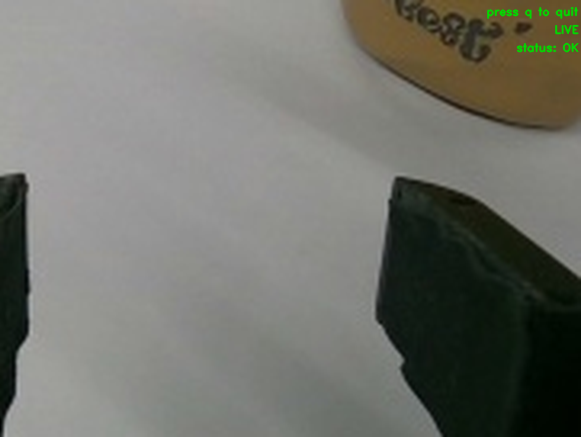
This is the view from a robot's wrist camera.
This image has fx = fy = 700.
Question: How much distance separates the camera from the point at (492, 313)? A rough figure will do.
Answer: 0.08 m

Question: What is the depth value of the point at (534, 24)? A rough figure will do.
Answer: 0.17 m

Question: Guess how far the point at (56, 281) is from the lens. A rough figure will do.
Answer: 0.18 m

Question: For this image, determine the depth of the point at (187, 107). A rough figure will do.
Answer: 0.21 m

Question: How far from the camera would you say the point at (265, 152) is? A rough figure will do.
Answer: 0.20 m

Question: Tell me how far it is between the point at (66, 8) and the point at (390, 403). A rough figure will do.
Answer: 0.17 m

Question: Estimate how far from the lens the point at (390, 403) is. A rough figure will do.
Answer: 0.17 m

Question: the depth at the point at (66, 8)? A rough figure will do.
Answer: 0.23 m

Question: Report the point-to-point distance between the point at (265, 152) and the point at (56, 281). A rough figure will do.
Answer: 0.07 m

